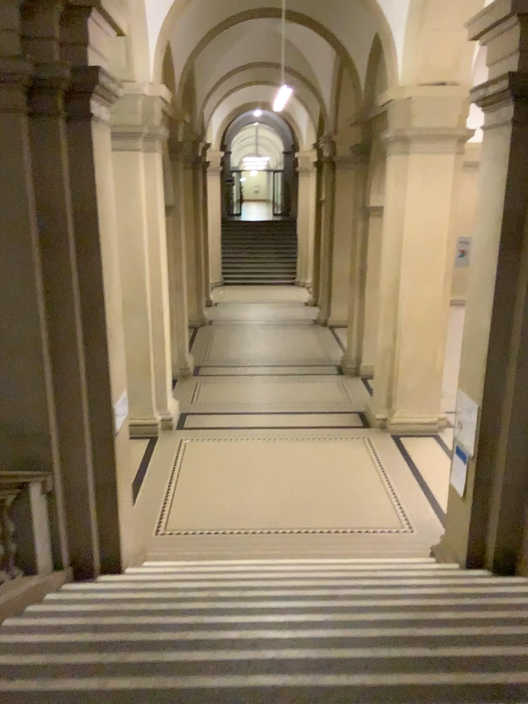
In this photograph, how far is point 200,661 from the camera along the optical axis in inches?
101

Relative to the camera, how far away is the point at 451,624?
3058mm

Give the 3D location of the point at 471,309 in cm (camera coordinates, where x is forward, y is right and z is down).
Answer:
(469, 165, -34)

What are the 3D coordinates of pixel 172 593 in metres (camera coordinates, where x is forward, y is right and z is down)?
(3.76, -0.58, 1.53)

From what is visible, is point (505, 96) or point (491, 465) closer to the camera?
point (505, 96)

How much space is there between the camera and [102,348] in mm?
4479

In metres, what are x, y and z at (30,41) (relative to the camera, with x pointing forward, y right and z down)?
(3.69, -1.47, -1.95)

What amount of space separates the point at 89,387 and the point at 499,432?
3211mm

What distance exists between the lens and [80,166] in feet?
13.2

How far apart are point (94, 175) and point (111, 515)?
2.65 m

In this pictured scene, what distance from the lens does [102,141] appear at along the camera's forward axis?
4.19 meters

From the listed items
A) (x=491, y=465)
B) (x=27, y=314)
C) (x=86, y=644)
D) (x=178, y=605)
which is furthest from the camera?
(x=491, y=465)

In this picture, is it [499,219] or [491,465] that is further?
[491,465]

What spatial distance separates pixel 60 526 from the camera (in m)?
4.42

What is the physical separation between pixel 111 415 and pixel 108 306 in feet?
2.86

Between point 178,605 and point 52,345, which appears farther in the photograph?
point 52,345

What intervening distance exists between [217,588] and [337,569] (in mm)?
1065

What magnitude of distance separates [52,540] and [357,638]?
252 centimetres

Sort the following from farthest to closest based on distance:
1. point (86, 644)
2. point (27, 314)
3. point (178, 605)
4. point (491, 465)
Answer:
point (491, 465) → point (27, 314) → point (178, 605) → point (86, 644)

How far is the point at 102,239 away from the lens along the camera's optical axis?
14.2 ft

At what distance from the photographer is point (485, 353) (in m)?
4.56

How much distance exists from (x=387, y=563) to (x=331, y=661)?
7.71ft

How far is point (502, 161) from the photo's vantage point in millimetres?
4280
